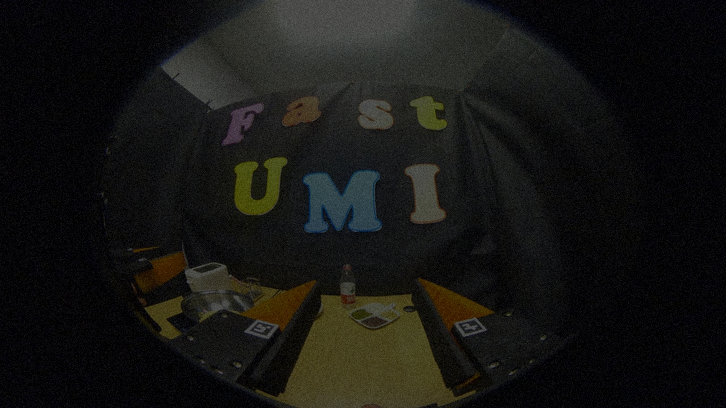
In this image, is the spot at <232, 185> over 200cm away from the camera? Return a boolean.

false

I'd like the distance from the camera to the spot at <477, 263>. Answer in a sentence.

It's about 69.1cm away.

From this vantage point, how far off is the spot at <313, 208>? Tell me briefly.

Depth: 79.5cm.

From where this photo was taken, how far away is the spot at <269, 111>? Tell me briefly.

Around 84.9cm.

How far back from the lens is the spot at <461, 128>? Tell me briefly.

Approximately 81.6cm.

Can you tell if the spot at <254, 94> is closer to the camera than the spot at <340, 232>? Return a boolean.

false

